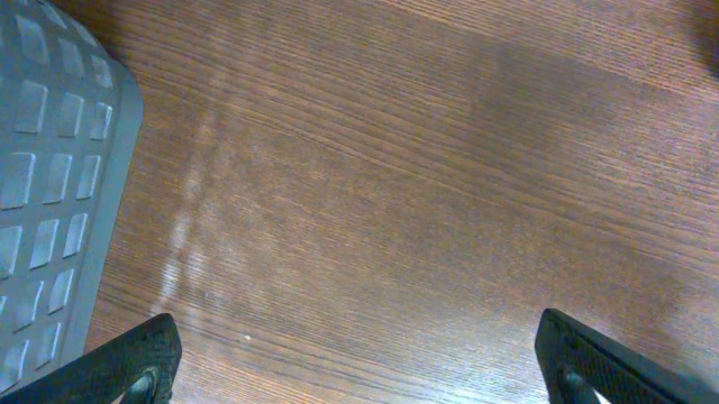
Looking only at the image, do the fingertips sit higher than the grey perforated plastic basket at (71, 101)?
no

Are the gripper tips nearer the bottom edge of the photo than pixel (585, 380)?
no

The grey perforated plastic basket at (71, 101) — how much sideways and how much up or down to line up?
left: 5.8 in / up: 1.5 in

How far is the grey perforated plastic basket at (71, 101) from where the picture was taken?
approximately 7.3 in

